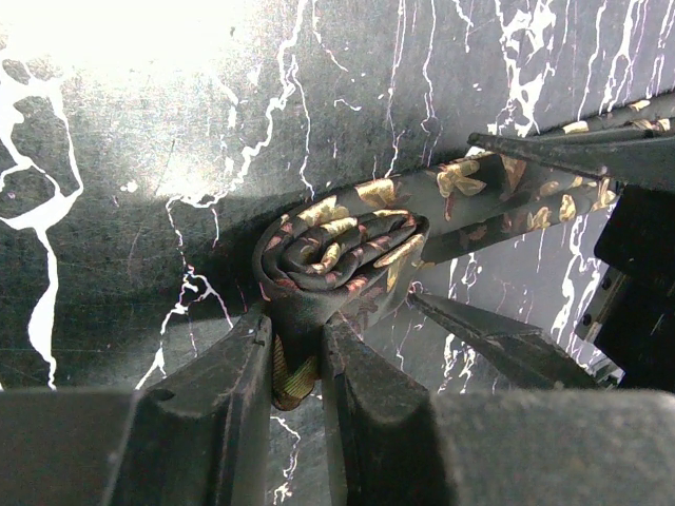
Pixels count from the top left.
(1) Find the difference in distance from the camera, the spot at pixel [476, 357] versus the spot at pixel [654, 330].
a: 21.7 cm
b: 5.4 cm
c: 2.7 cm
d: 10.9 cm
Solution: d
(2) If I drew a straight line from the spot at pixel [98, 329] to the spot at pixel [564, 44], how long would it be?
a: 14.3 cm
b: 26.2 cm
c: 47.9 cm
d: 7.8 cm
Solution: b
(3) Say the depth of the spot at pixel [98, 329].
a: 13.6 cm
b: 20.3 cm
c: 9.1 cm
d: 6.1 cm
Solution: a
